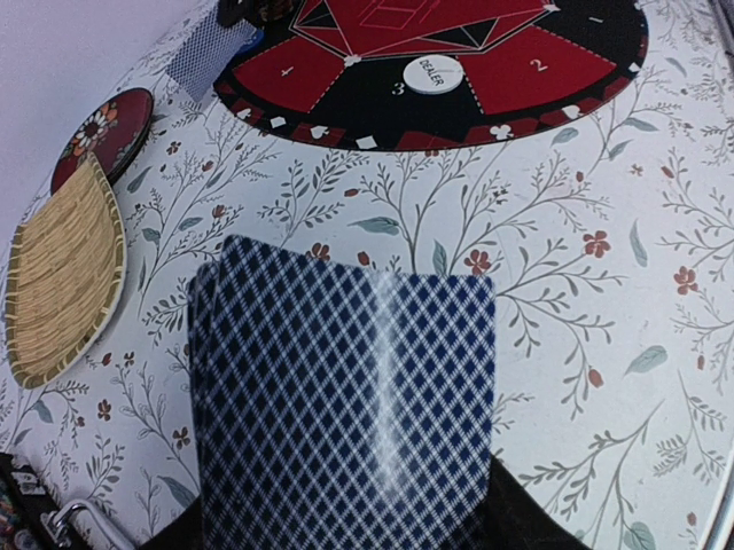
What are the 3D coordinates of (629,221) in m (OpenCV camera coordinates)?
(0.161, -0.029, 0.199)

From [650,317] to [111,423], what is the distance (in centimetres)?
35.3

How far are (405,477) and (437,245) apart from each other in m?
0.168

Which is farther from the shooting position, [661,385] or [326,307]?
[661,385]

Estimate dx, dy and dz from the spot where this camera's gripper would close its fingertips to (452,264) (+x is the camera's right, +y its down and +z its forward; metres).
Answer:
(0.049, -0.055, 0.122)

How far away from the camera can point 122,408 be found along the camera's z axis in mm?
228

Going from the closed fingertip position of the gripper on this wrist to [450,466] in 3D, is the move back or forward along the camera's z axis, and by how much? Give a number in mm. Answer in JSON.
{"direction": "back", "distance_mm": 24}

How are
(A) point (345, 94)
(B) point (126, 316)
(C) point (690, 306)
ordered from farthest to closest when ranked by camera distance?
(A) point (345, 94) → (B) point (126, 316) → (C) point (690, 306)

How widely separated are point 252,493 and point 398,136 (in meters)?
0.244

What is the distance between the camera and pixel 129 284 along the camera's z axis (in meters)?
0.269

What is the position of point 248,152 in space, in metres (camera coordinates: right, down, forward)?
(-0.091, -0.092, 0.290)

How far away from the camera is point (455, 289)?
7.9 cm

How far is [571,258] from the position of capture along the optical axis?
0.200 m

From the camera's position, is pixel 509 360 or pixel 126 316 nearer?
pixel 509 360

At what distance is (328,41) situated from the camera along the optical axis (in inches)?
12.94

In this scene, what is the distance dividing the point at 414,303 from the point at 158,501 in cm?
23.3

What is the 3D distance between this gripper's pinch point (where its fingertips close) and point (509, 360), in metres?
0.120

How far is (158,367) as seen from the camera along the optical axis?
0.234 metres

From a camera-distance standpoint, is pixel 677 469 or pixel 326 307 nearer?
pixel 326 307

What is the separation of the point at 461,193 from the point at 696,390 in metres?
0.184

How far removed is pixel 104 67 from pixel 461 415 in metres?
0.581

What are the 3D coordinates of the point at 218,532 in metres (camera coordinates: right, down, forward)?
(-0.027, 0.048, 0.057)

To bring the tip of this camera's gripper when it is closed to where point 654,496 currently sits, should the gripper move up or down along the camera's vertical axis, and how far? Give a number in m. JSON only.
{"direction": "down", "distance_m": 0.065}

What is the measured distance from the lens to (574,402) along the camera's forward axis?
0.561 feet

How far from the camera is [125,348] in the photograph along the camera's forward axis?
246mm

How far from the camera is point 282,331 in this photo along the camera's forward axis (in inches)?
2.63

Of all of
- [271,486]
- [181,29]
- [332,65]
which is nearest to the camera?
[271,486]
